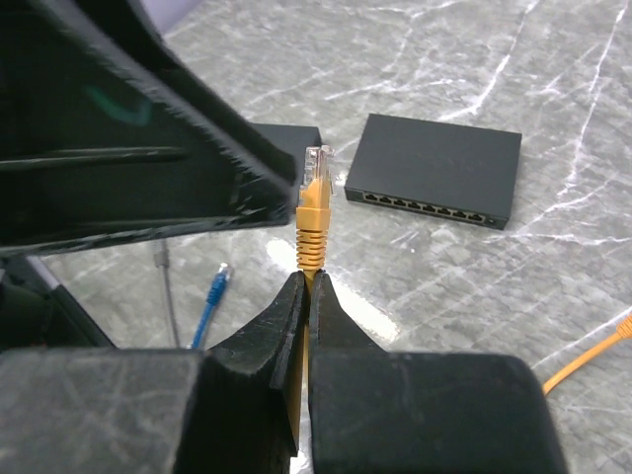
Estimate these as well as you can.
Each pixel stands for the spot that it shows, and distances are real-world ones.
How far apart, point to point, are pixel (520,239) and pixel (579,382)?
About 12.9 cm
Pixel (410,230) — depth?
About 38.8 cm
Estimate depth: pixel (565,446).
About 28.9 cm
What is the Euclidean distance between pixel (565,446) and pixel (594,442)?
About 2.1 cm
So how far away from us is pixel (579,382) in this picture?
About 30.6 cm
